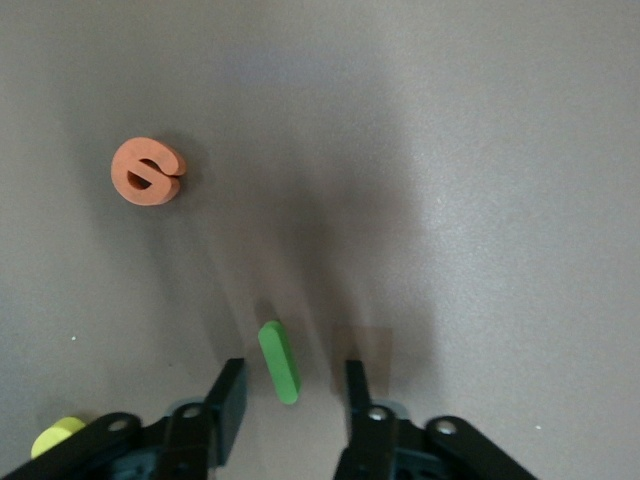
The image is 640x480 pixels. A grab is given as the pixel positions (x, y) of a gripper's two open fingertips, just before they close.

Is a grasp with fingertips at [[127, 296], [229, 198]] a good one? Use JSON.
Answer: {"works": false, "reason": "misses"}

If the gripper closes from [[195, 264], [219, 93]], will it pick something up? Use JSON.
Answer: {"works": false, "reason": "misses"}

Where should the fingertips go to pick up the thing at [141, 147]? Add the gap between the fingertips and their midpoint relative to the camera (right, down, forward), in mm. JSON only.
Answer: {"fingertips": [[148, 231], [157, 110]], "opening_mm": 47, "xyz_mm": [-66, -27, 150]}

